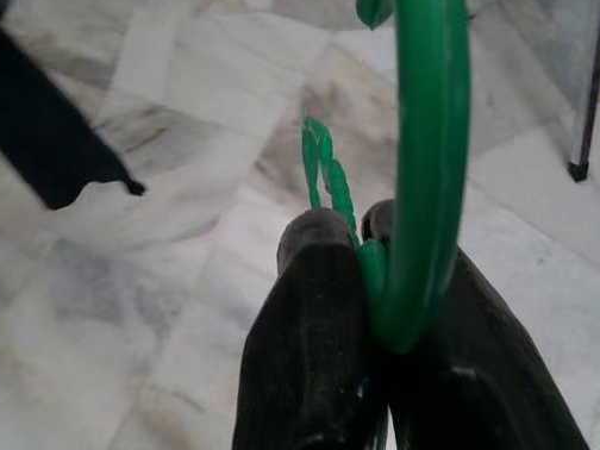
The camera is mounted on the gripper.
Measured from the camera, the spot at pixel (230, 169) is 34.0 inches away.
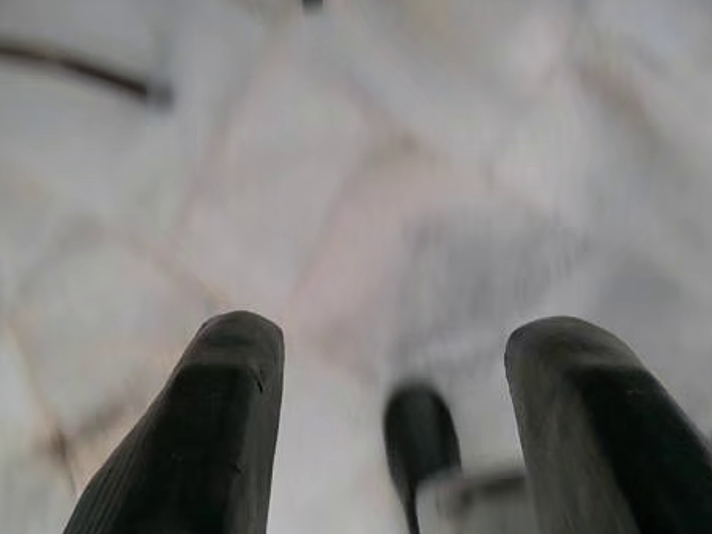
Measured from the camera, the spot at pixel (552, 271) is 25.6 inches away.
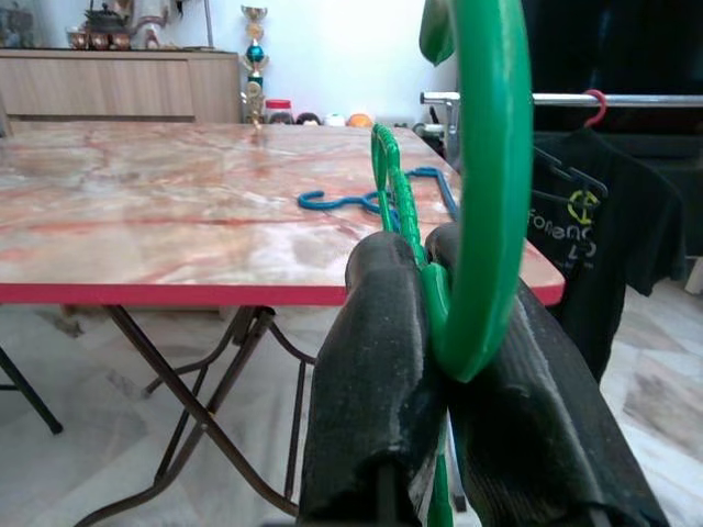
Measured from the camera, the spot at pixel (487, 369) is 2.3 inches away.
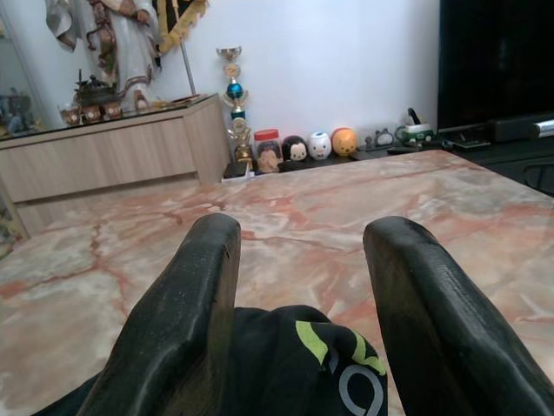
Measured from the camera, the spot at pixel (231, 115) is 55.8 inches away.
